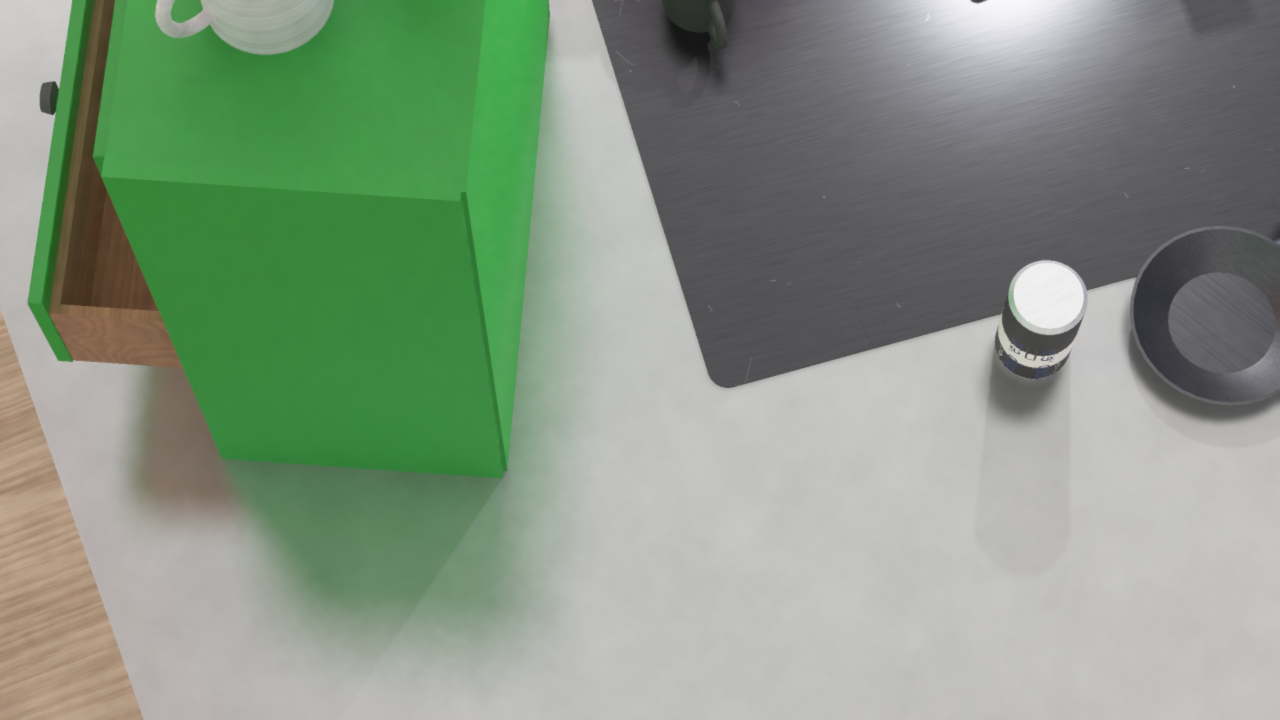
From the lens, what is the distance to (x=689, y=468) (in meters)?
2.724

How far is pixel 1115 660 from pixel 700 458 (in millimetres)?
390

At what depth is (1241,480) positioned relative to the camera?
107.00 inches

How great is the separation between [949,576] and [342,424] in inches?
20.81

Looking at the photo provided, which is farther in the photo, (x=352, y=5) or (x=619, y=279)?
(x=619, y=279)

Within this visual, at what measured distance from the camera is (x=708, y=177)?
281.0cm

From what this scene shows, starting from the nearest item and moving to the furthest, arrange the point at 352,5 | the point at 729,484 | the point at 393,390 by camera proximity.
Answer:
the point at 352,5 → the point at 393,390 → the point at 729,484

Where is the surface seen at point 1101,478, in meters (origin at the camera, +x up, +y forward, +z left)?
(-0.101, 2.719, -0.395)

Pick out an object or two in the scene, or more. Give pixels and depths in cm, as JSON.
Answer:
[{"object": "mug", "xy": [702, 17], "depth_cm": 282.8}]

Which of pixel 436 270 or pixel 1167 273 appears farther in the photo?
pixel 1167 273

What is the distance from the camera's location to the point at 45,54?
2.855 metres

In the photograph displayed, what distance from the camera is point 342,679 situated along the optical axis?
2664 mm

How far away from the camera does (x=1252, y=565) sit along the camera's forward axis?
2.693 metres

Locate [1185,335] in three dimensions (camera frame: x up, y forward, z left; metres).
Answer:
(0.021, 2.757, -0.473)

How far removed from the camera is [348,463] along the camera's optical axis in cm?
271.4

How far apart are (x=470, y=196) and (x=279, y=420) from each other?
0.508m

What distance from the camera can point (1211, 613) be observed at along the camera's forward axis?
8.790 ft

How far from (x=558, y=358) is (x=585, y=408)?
0.169 feet
